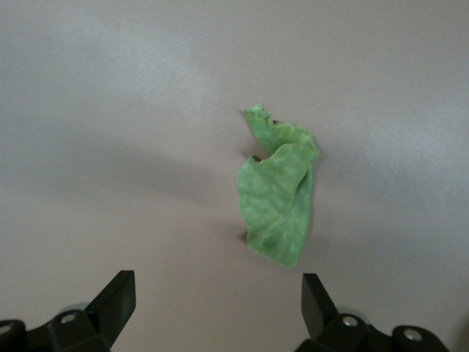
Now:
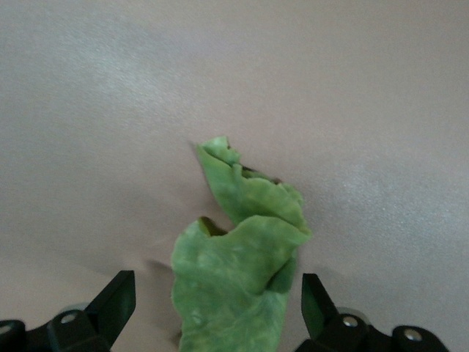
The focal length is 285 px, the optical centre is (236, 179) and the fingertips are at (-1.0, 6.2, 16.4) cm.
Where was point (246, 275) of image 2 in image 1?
[284, 182]
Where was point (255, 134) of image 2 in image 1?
[278, 99]
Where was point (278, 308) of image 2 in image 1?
[305, 203]
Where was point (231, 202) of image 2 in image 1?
[269, 143]
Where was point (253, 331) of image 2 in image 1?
[292, 220]
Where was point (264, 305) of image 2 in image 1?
[297, 202]
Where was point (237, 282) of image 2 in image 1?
[278, 190]
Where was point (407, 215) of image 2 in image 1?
[382, 137]
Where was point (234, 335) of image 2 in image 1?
[280, 225]
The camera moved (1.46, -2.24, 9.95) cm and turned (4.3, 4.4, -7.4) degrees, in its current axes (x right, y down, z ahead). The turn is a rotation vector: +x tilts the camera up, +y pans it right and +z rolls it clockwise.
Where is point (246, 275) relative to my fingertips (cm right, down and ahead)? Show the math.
Match in image 1: (284, 182)
Lens distortion: small
With the camera's turn undone = (284, 182) rotated by (-4.3, -4.4, 7.4) degrees = (260, 208)
Shift in y = 208 - 275 = -67 px
Pixels from centre = 208 - 179 = 29 px
Depth = (focal length * move down - pixels from centre * move ahead) / shift = (285 * (-2.24) - 29 * 9.95) / (-67) = (-638.4 - 288.55) / (-67) = -926.95 / (-67) = 13.8 cm
Right of the camera = (x - centre x) * depth / focal length = (246 - 236) * 13.8 / 285 = 0.5 cm
Down from the camera = (y - centre y) * depth / focal length = (275 - 179) * 13.8 / 285 = 4.6 cm
From the fingertips = (right, down, depth) - fingertips = (0.5, 4.6, 13.8) - (-1.0, 6.2, 16.4) = (1.5, -1.6, -2.6) cm
Between the fingers? maybe
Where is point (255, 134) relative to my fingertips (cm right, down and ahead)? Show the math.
Match in image 1: (278, 99)
Lens distortion: small
With the camera's turn undone = (278, 99) rotated by (-4.3, -4.4, 7.4) degrees = (264, 127)
Shift in x = 264 - 255 = 9 px, too small to triangulate
Depth ≈ 15.3 cm
Right of the camera = (x - centre x) * depth / focal length = (255 - 236) * 15.3 / 285 = 1.0 cm
Down from the camera = (y - centre y) * depth / focal length = (134 - 179) * 15.3 / 285 = -2.4 cm
From the fingertips = (right, down, depth) - fingertips = (1.0, -2.4, 15.3) - (-1.0, 6.2, 16.4) = (2.0, -8.6, -1.1) cm
Between the fingers? no
